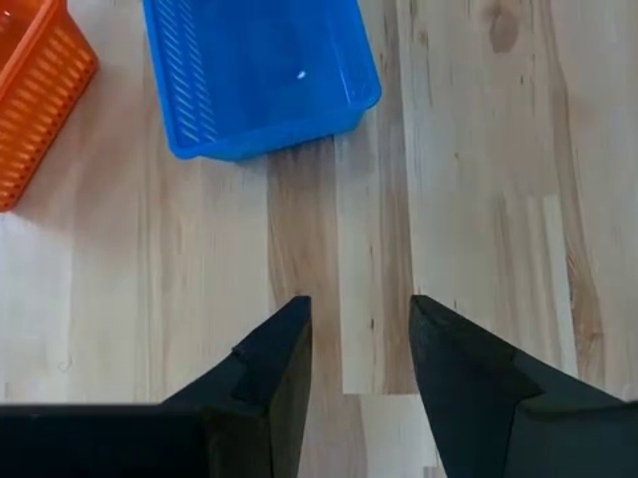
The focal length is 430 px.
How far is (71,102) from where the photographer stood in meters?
0.30

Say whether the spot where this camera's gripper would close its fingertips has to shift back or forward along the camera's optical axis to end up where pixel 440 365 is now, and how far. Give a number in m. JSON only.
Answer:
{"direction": "back", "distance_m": 0.025}

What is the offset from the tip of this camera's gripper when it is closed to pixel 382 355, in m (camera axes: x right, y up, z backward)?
(0.026, -0.049, -0.146)

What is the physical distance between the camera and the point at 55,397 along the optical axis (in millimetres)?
280

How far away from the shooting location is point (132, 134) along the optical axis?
0.30 meters

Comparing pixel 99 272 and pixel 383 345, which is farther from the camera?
pixel 99 272

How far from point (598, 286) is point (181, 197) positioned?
26.3 cm

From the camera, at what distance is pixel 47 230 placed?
29.9 centimetres

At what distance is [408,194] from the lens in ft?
0.88

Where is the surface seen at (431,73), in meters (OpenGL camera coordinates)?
(0.072, 0.106, -0.276)

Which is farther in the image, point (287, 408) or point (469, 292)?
point (469, 292)

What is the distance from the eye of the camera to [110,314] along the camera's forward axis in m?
0.28

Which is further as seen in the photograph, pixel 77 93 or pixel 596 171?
pixel 77 93

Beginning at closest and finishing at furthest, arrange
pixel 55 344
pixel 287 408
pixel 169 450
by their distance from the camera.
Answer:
pixel 169 450 < pixel 287 408 < pixel 55 344

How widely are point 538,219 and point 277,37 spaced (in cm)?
20.8

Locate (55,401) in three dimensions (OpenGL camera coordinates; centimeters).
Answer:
(-17.2, -10.6, -27.9)

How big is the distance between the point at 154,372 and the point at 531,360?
254 mm

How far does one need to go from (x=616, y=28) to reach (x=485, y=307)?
0.631 ft

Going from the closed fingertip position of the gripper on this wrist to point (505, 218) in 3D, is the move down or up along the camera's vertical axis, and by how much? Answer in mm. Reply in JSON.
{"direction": "up", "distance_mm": 32}

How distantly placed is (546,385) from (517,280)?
20.5 cm

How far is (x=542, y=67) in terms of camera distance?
0.27 meters

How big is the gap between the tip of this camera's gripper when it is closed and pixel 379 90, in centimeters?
14.4

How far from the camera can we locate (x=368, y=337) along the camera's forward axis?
0.26 meters

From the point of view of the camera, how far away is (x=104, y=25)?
1.042 feet

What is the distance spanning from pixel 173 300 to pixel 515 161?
232 millimetres

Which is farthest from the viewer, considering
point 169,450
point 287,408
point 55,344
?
point 55,344

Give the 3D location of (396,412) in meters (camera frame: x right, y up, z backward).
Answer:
(0.045, -0.101, -0.249)
